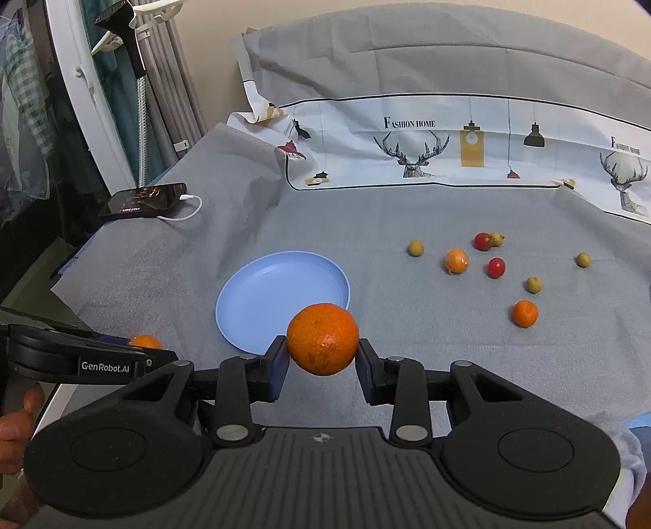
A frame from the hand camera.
[request] Compute the depth of point [507, 168] in camera coordinates. In metres, please. Digits only.
[reply] 0.622
[request] Quick one: depth of point [449, 161]? In metres, please. Digits only.
[reply] 0.684
[request] What's the camera-distance offset of point [406, 170] beyond point [389, 237]? In metres, please. Digits only.
[reply] 0.160
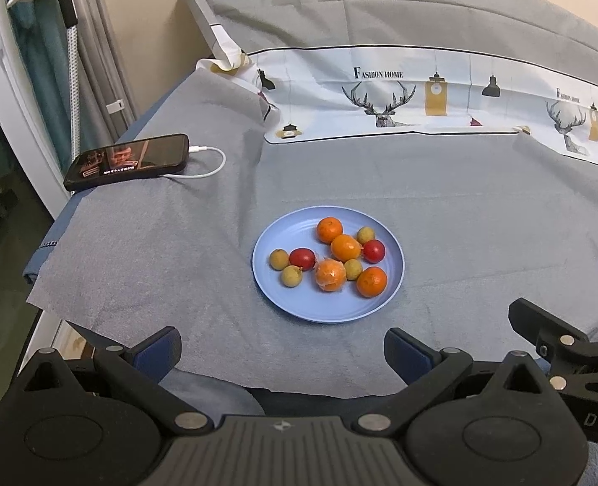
[request] Compute the depth of point [442, 57] in camera coordinates. In metres, please. Digits only.
[reply] 0.621
[request] Quick one: depth of point [281, 7]? In metres, please. Digits only.
[reply] 0.580
[request] What's the camera-distance offset of point [224, 97] beyond point [402, 272]? In metres, please. Digits only.
[reply] 0.112
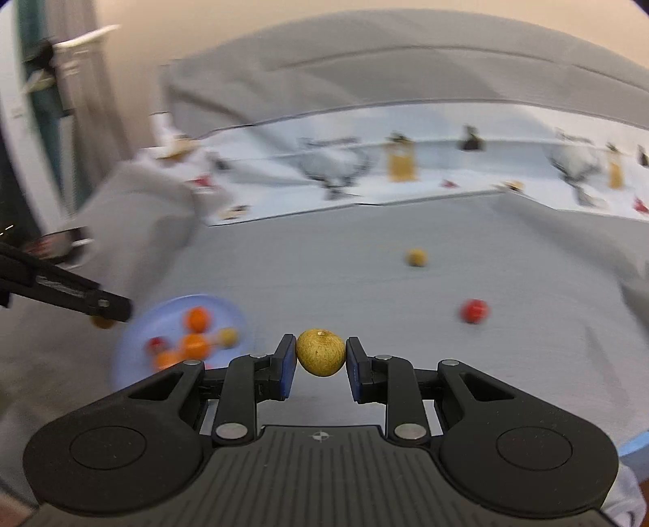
[request] Compute the depth of point [558, 249] in camera coordinates. In metres, please. Digits only.
[reply] 0.418
[request] Quick one: depth of point [213, 232]? In metres, please. Digits only.
[reply] 0.628
[request] What's the camera-distance offset of point [499, 129] beyond point [554, 445]? In metres, please. Digits only.
[reply] 0.501
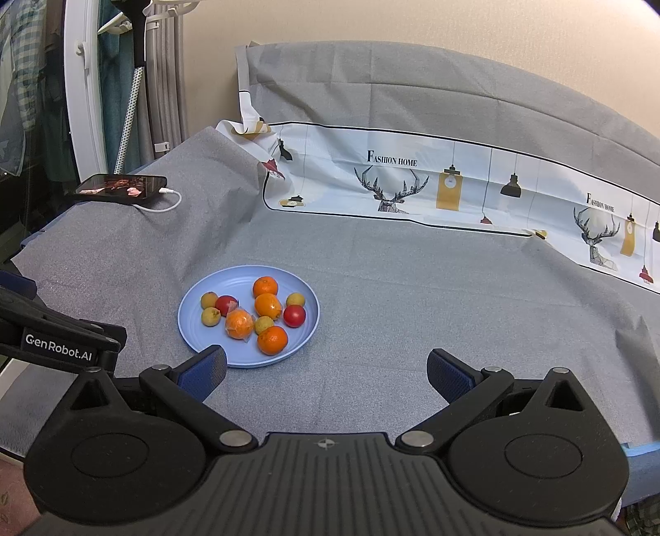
[request] Compute the depth of point [328, 298] in camera coordinates. In metres, please. Digits only.
[reply] 0.487
[request] Quick one: depth of point [383, 145]? In metres, please. Digits only.
[reply] 0.713
